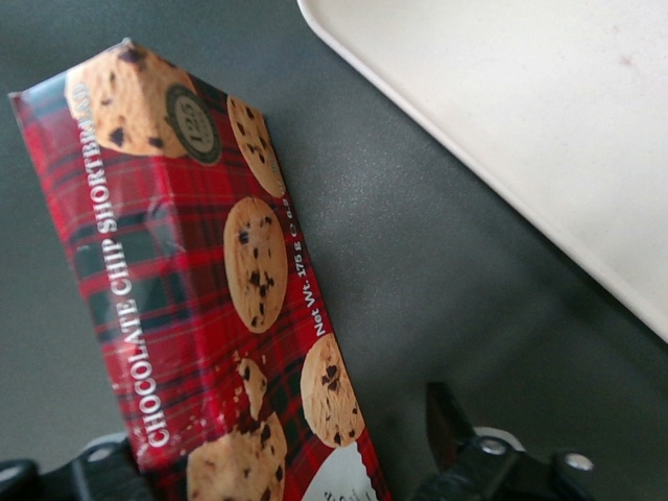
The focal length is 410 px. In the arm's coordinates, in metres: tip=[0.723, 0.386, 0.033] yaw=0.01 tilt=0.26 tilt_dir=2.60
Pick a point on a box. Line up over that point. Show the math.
Box: at (170, 203)
Going straight down, the gripper lands at: (307, 385)
Error right in the image ≈ -0.019 m
Error up in the image ≈ 0.068 m
Image right, in the arm's axes = (cos(yaw), sin(yaw)) = (cos(0.01), sin(0.01)) = (1.000, 0.010)
Image up, in the arm's axes = (-sin(yaw), cos(yaw)) = (-0.010, 1.000)
Move = error right × image right + error up × image up = -0.019 × (1.000, 0.010) + 0.068 × (-0.010, 1.000) = (-0.020, 0.068) m
New position = tip + move = (0.723, 0.386) + (-0.020, 0.068) = (0.703, 0.454) m
Distance to move = √((-0.020)² + 0.068²) = 0.071 m
Already lined up (within 0.02 m)? 0.071 ≥ 0.02, so no
